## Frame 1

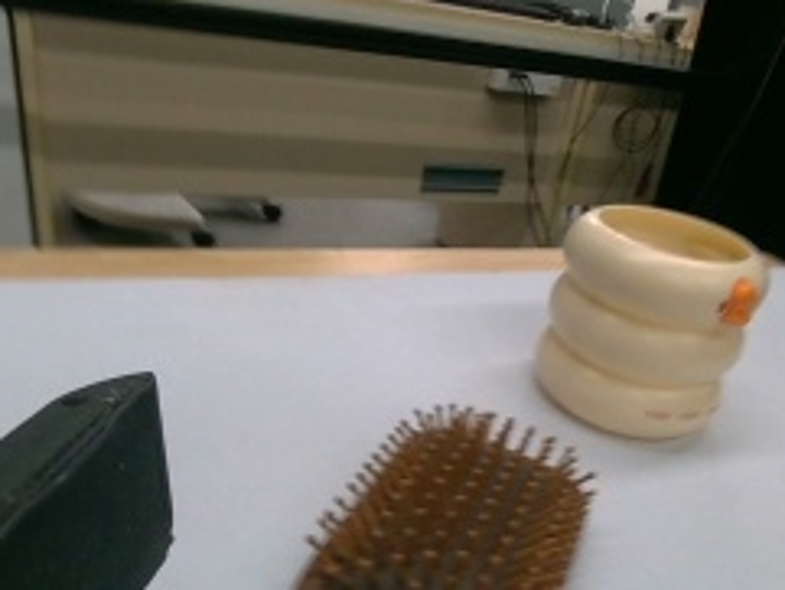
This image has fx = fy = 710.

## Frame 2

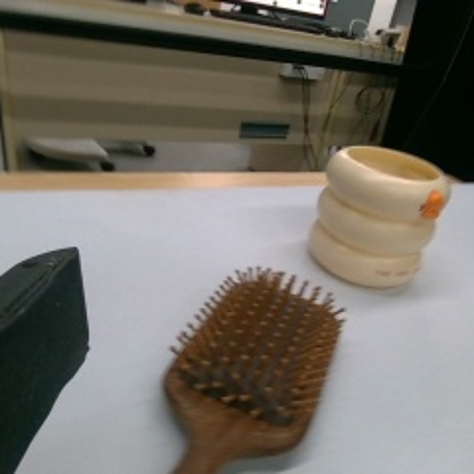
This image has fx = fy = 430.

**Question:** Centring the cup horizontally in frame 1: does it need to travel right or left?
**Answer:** Left

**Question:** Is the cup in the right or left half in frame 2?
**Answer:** Right

